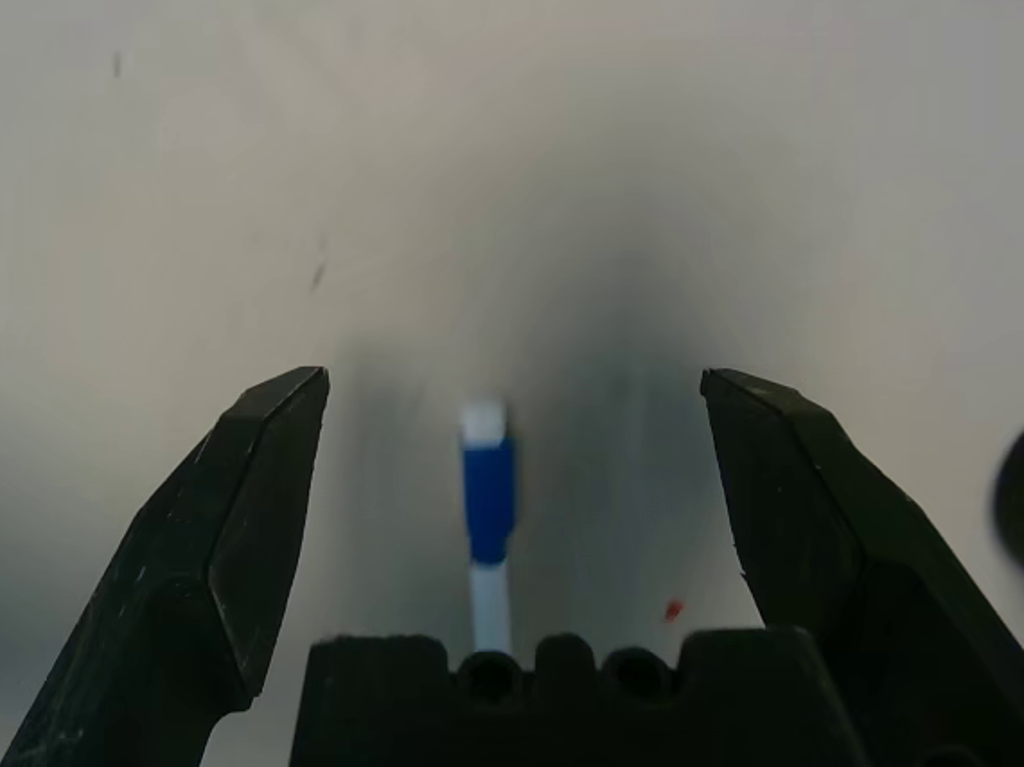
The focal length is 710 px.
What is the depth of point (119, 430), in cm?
16.1
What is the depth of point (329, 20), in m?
0.139
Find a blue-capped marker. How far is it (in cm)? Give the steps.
Location: (487, 444)
Edge pixels: (467, 527), (512, 525)
Span in the image = sqrt((512 - 467)^2 + (527 - 525)^2) = 45 px
Real span: about 1.1 cm
Distance = focal length * real span / span in the image = 710 * 1.1 / 45 = 17.4 cm
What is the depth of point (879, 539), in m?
0.078
